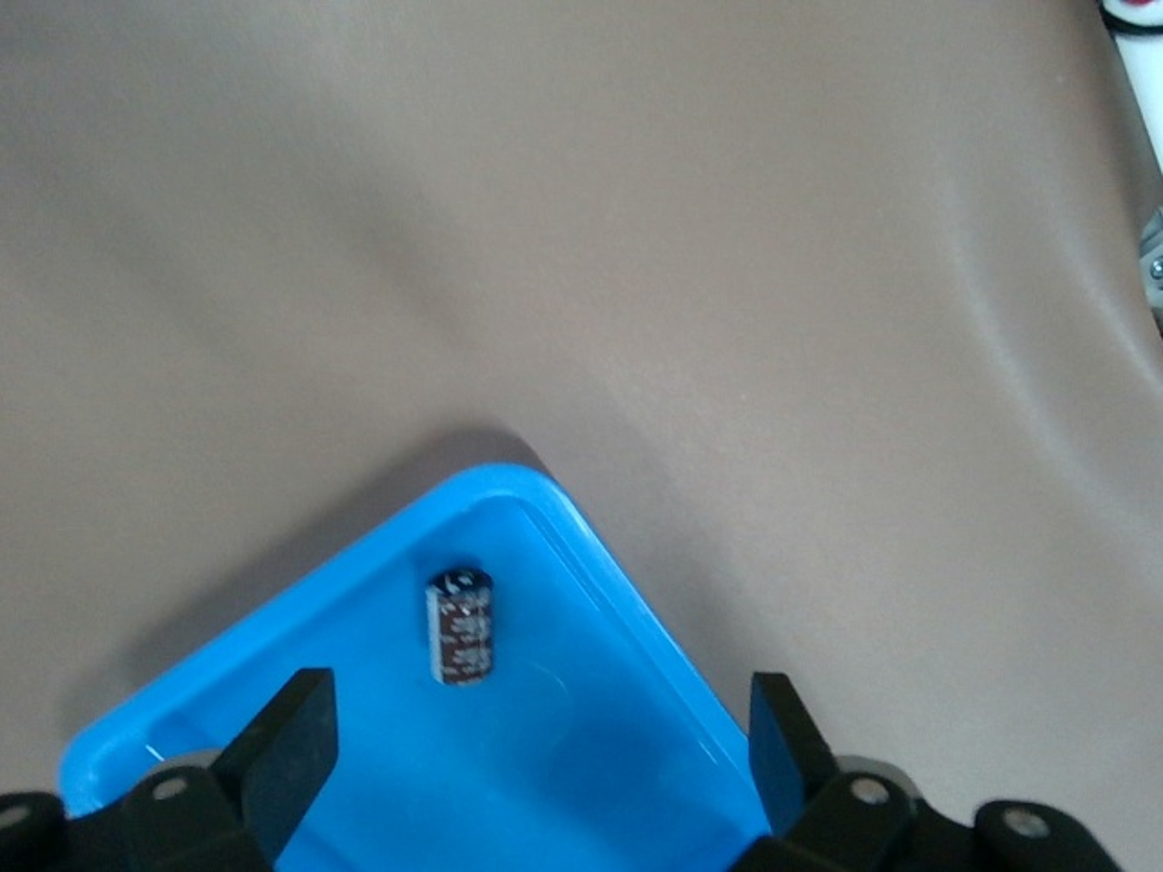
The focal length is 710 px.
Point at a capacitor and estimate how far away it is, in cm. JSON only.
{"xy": [462, 631], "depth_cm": 31.3}
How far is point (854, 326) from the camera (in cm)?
33.8
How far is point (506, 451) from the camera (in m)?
0.33
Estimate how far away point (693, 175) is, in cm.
30.5
